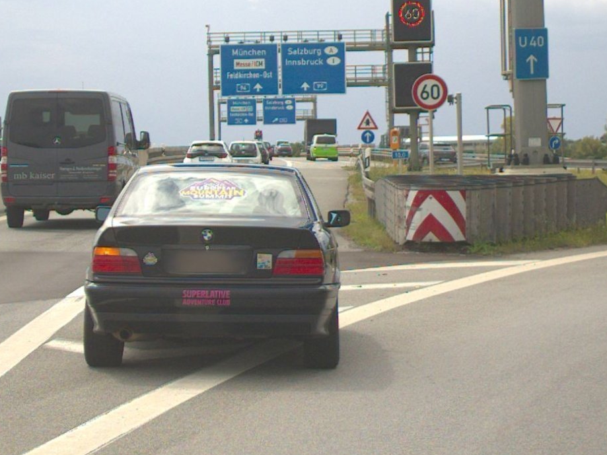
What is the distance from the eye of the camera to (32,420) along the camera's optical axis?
1221 centimetres

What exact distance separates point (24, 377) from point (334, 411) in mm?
2526

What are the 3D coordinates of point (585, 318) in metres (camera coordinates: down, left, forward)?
(0.78, -2.45, 19.74)

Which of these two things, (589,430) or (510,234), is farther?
(510,234)

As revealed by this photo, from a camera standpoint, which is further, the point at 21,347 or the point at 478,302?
the point at 478,302

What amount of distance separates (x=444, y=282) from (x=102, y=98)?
1322cm

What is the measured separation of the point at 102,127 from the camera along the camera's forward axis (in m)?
36.4

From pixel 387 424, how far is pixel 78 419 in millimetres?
1672

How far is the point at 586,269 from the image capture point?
27121mm

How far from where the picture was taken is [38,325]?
18253mm

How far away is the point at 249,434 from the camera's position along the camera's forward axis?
1170 centimetres

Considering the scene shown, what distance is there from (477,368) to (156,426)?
151 inches

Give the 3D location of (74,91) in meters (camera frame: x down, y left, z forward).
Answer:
(-2.18, 3.69, 36.37)

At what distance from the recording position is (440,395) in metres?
13.5

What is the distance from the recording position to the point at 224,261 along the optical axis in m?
14.0

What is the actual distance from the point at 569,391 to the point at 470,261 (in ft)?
45.1

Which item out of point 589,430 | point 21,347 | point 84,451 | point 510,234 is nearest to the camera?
point 84,451

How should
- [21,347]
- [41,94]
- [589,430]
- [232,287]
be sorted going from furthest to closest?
[41,94], [21,347], [232,287], [589,430]

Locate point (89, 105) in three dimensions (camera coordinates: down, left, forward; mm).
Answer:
(-1949, 3454, 36387)

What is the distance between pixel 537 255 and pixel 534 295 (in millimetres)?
7732

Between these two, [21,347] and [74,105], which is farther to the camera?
[74,105]

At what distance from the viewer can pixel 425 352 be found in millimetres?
16398

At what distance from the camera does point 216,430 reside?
1192cm
